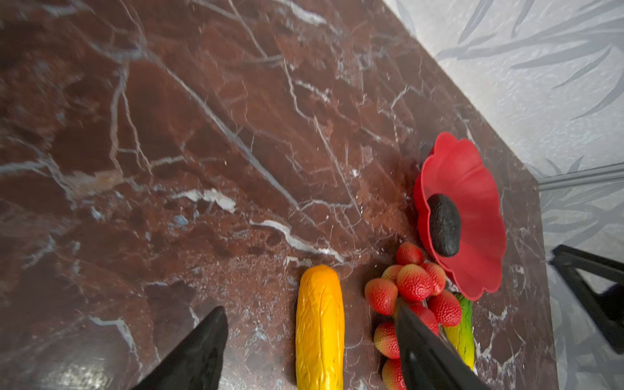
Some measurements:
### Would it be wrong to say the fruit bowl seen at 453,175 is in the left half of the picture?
yes

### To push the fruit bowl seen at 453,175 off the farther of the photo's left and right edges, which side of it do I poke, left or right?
right

